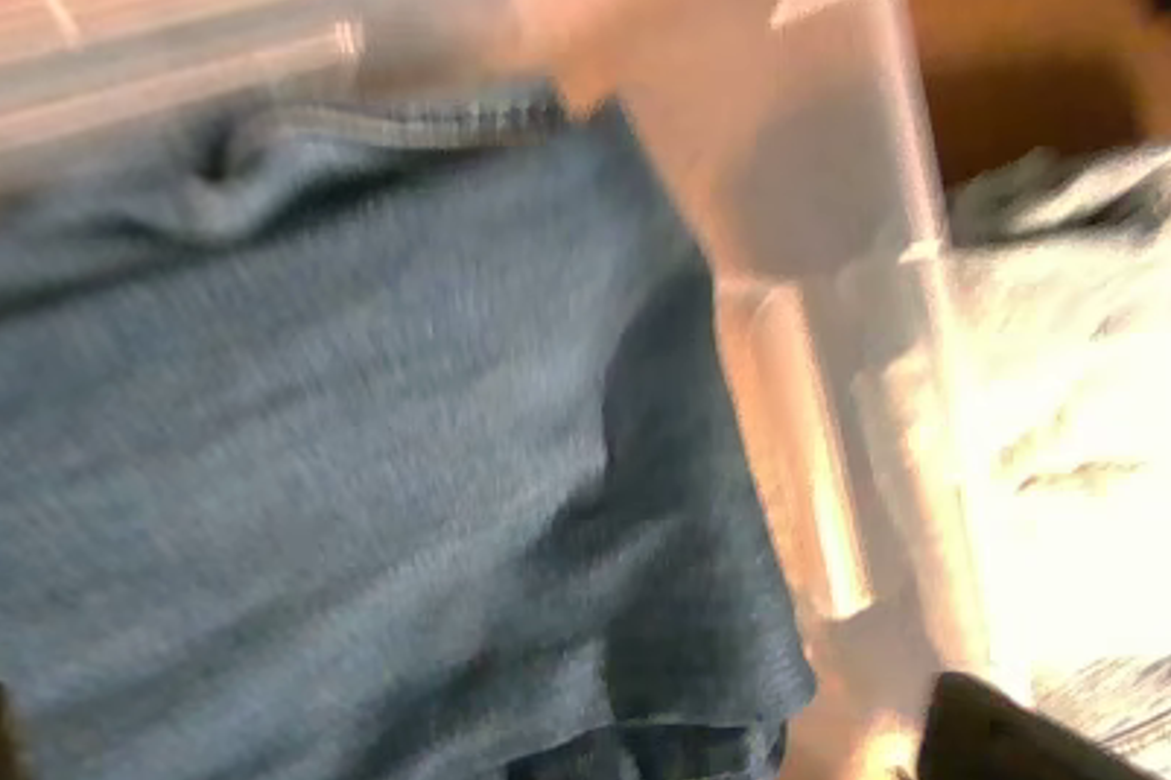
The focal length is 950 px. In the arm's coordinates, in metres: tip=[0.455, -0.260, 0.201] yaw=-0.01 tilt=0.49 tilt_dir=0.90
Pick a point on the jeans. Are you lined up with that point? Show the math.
Jeans: at (252, 465)
Spot straight below the gripper: (294, 490)
Offset right in the picture ≈ -0.010 m
Offset up in the picture ≈ 0.006 m
Picture right, in the arm's axes = (cos(yaw), sin(yaw)) = (cos(-0.01), sin(-0.01)) = (1.000, -0.010)
Picture up, in the arm's axes = (-sin(yaw), cos(yaw)) = (0.010, 1.000)
Move = offset right · picture right + offset up · picture up = -0.010 · (1.000, -0.010) + 0.006 · (0.010, 1.000) = (-0.010, 0.006) m
Goal = tip + move = (0.455, -0.260) + (-0.010, 0.006) = (0.445, -0.254) m
Distance to move = √((-0.010)² + 0.006²) = 0.012 m
Lined up (within 0.02 m)? 0.012 < 0.02, so yes
